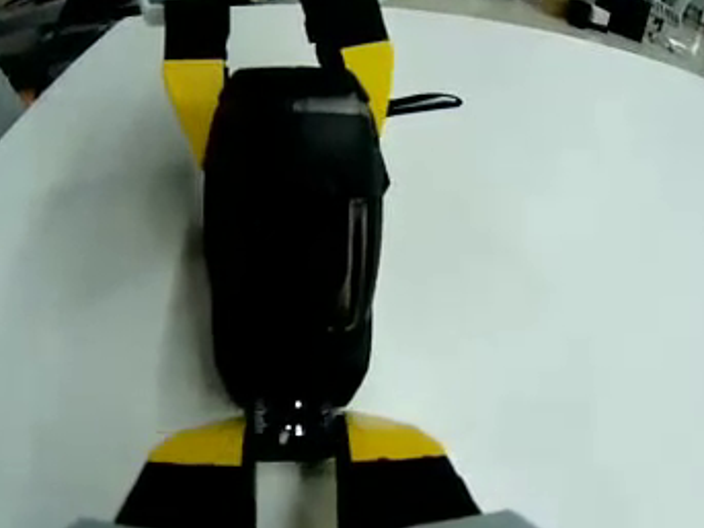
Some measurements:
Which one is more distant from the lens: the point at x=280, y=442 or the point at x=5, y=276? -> the point at x=5, y=276
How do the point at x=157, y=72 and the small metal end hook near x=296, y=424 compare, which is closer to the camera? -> the small metal end hook near x=296, y=424
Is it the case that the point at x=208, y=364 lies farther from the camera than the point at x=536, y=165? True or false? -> false
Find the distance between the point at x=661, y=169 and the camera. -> approx. 0.274 metres
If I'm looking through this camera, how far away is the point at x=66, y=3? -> approx. 0.772 metres
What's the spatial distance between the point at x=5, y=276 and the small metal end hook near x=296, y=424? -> approx. 0.150 metres
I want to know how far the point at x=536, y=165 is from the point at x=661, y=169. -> approx. 0.136 metres
